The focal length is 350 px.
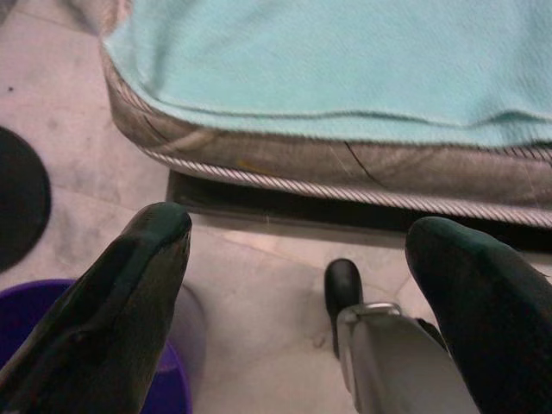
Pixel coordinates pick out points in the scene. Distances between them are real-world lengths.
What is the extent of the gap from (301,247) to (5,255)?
55.0 cm

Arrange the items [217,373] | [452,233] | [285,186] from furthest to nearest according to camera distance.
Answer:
[217,373], [285,186], [452,233]

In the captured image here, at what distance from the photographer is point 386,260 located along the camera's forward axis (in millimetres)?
658

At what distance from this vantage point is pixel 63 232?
0.660 m

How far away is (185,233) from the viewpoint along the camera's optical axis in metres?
0.094

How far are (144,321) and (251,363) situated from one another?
647 millimetres

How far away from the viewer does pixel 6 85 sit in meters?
0.669

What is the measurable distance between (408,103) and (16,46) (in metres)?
0.787

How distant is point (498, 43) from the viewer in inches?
8.83

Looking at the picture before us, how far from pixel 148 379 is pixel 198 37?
0.687 feet

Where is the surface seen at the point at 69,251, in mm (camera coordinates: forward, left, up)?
(660, 402, -84)

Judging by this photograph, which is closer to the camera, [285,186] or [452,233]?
[452,233]

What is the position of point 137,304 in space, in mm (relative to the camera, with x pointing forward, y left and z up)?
(65, 27, -18)

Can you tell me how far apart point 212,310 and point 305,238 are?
223 millimetres

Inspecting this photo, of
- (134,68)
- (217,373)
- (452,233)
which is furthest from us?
(217,373)

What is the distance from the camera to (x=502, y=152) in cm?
23.2

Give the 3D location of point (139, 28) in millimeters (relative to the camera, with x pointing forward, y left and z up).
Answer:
(218, 89, 115)

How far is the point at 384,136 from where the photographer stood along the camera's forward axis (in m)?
0.228

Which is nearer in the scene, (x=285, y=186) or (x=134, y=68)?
(x=134, y=68)

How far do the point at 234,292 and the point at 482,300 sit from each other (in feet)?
2.020

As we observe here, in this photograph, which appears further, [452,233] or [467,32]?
[467,32]

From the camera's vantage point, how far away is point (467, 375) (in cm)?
7.3

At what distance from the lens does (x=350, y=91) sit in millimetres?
223
